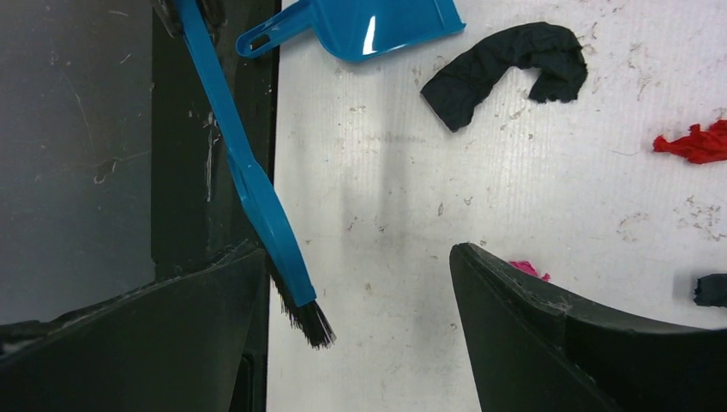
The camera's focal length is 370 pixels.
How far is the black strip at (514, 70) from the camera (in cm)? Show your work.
Real span ~ 11.9 cm
Opposite edges: (423, 95), (581, 53)
Span in pixels = sqrt((581 - 423)**2 + (95 - 53)**2) = 163 px
Distance from the camera = focal length * real span / span in pixels = 370 * 11.9 / 163 = 27.0 cm
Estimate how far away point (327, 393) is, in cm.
35.9
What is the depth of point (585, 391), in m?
0.064
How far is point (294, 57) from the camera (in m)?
0.341
